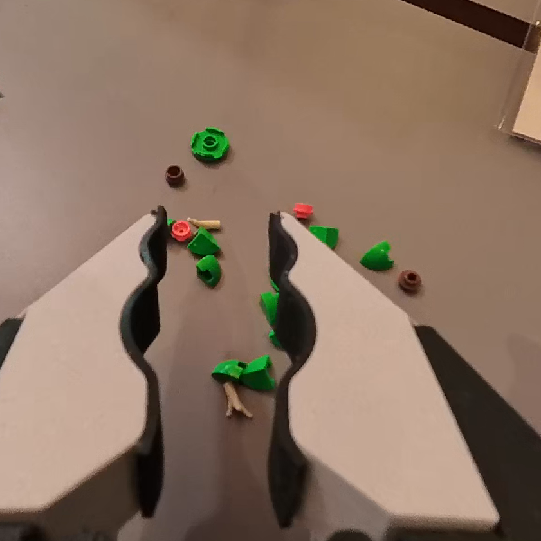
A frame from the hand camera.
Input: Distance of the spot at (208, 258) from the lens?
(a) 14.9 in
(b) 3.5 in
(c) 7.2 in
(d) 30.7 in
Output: (c) 7.2 in
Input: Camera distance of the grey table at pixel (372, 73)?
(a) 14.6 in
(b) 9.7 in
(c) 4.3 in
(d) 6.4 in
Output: (b) 9.7 in
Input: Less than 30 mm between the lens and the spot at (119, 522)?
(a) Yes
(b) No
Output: (b) No
